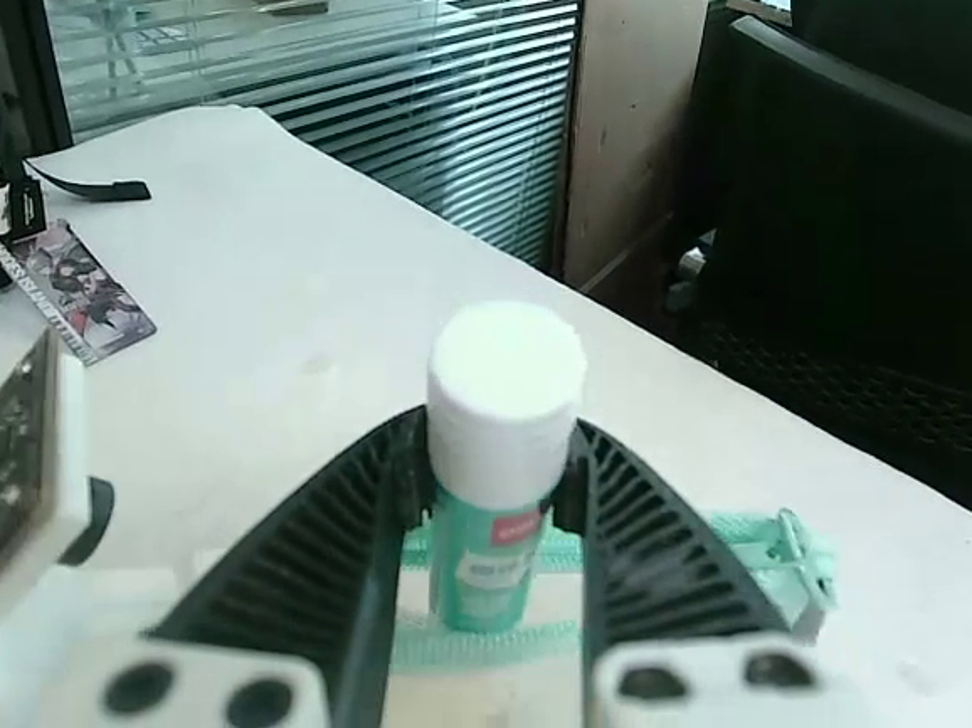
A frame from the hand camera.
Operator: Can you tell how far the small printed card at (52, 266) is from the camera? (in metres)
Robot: 0.458
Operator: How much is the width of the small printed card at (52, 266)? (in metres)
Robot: 0.045
